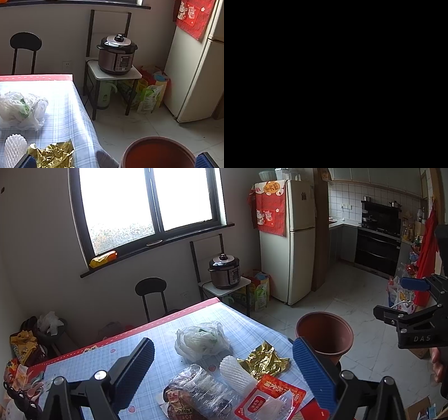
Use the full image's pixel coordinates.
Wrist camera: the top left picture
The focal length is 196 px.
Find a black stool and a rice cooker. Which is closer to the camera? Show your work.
Black stool: pixel (26, 45), depth: about 116.6 cm
Rice cooker: pixel (117, 54), depth: about 139.6 cm
Compare the depths: 116.6 < 139.6
Answer: black stool
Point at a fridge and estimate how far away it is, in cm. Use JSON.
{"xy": [210, 45], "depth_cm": 134.3}
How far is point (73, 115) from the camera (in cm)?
61.4
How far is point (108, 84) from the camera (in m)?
1.705
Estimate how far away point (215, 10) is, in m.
1.225
